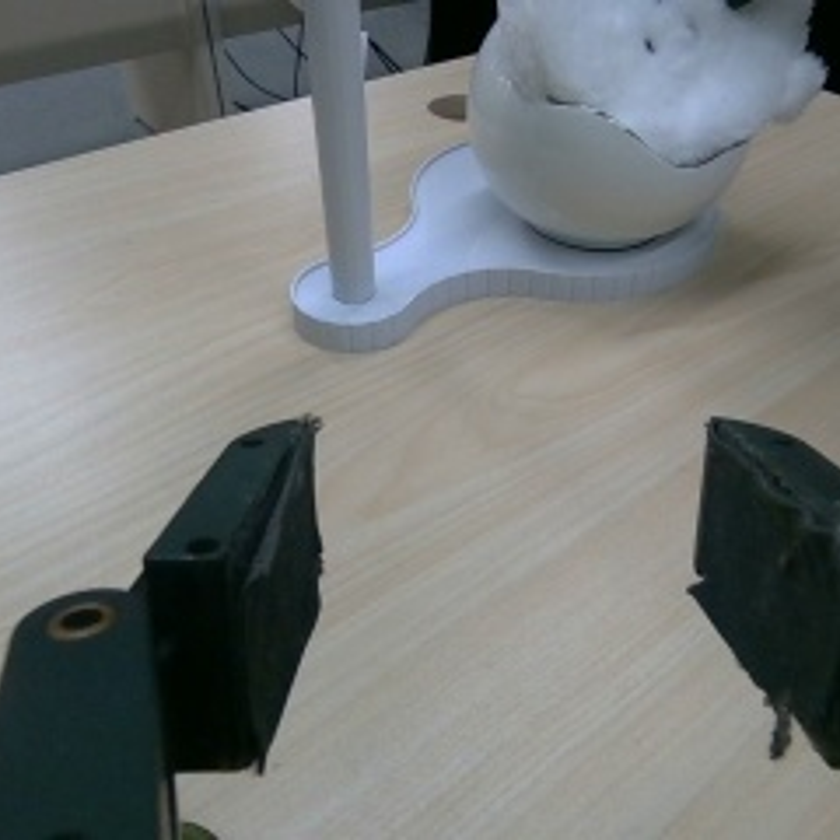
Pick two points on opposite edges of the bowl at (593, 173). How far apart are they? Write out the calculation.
Physical span ≈ 11.1 cm
Edge pixels: (471, 127), (698, 209)
Apparent span = sqrt((698 - 471)^2 + (209 - 127)^2) = 241 px
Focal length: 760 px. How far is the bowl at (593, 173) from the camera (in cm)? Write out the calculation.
Depth = focal length * physical span / apparent span = 760 * 11.1 / 241 = 35.0 cm
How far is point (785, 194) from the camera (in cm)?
45.8
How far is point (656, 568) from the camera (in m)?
0.255
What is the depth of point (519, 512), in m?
0.271
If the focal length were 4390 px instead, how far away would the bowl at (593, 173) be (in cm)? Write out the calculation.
Depth = focal length * physical span / apparent span = 4390 * 11.1 / 241 = 202.2 cm
